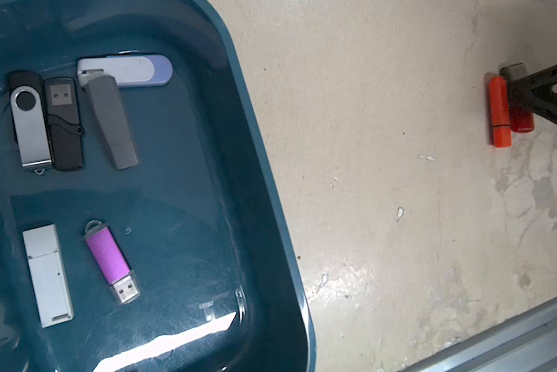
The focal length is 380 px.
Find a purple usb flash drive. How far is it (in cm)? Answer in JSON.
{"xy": [97, 233], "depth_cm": 23.6}
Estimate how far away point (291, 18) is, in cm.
28.1
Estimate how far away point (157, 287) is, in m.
0.249
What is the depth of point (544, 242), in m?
0.333
